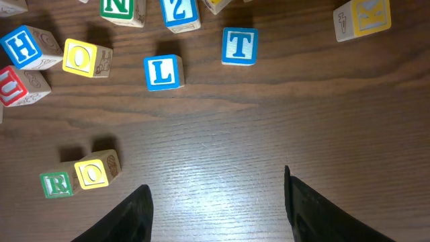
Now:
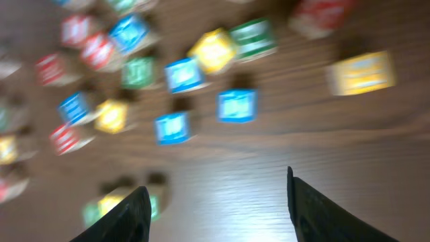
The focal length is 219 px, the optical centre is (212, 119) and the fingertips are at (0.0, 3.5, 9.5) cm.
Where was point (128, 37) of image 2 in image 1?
out of view
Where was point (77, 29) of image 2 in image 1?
out of view
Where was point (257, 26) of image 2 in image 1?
out of view
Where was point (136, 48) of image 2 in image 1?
out of view
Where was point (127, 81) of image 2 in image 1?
[111, 9]
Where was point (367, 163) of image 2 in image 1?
[357, 113]
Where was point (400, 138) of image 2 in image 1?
[389, 86]
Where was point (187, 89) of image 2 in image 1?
[184, 23]
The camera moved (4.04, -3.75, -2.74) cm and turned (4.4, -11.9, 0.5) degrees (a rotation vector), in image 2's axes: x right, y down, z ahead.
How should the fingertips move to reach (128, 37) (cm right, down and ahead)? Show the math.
Match in image 1: out of view, so can't triangulate
Depth ≈ 23.2 cm
Right of the camera ≈ -9.0 cm
Down from the camera ≈ -8.8 cm
From the fingertips = (right, down, depth) - fingertips = (-9.0, -8.8, 23.2) - (0.0, 3.5, 9.5) = (-9.0, -12.3, 13.7) cm
Would the fingertips close on that exact spot? no
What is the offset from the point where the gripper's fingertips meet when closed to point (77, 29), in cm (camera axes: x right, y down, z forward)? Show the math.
Match in image 1: out of view, so can't triangulate
Depth ≈ 24.8 cm
Right of the camera ≈ -15.5 cm
Down from the camera ≈ -10.3 cm
From the fingertips = (right, down, depth) - fingertips = (-15.5, -10.3, 24.8) - (0.0, 3.5, 9.5) = (-15.5, -13.8, 15.3) cm
Would the fingertips close on that exact spot? no
